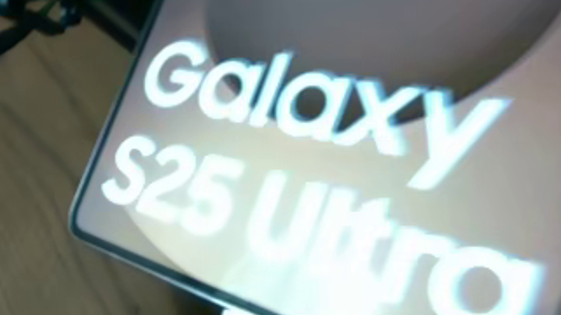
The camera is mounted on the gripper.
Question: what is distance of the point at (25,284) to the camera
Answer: 392 millimeters

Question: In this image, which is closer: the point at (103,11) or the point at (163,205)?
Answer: the point at (163,205)

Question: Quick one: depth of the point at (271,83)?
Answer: 89 millimeters

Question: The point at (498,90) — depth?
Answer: 76 millimeters

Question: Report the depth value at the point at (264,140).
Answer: 86 millimeters

